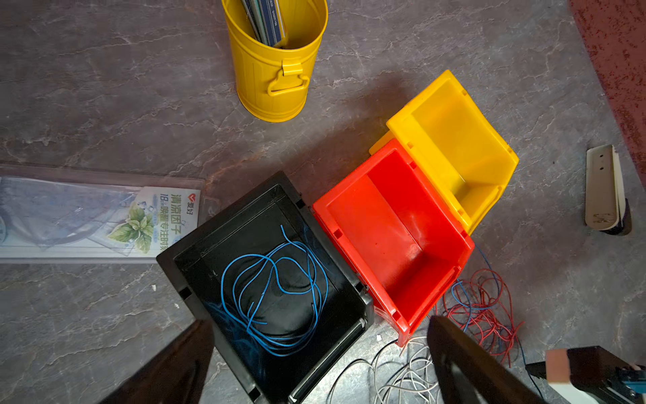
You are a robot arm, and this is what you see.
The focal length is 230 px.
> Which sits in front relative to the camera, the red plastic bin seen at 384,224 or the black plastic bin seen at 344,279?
Should be the black plastic bin.
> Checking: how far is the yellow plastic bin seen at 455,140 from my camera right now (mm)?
Close to 323 mm.
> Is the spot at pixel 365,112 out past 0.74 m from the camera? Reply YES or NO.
NO
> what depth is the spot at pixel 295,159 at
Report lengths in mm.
Estimated at 296 mm.
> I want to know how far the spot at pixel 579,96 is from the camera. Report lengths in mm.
It's 466 mm away.
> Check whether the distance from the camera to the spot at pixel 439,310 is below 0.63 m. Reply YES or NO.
YES
